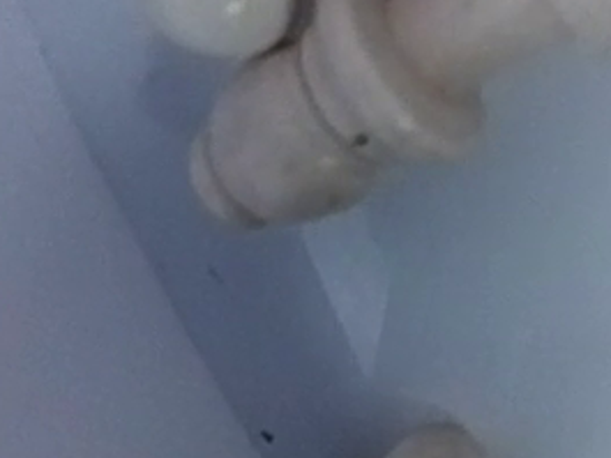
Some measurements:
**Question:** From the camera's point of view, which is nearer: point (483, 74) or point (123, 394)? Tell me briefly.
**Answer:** Point (483, 74), by the look of it.

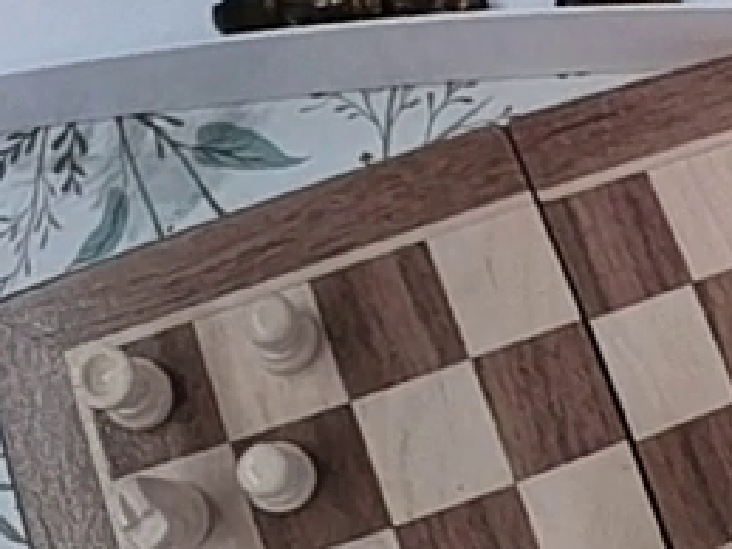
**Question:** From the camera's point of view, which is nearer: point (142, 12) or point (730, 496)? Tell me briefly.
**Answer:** Point (730, 496), by the look of it.

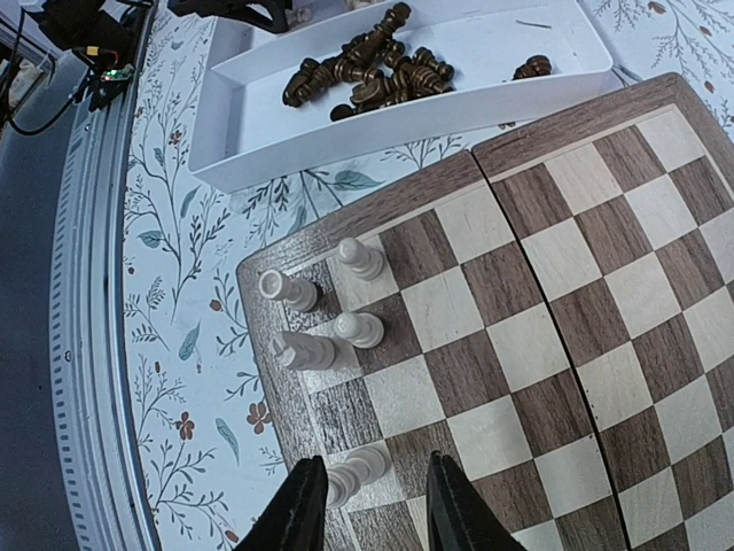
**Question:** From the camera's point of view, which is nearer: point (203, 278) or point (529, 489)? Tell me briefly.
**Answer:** Point (529, 489), by the look of it.

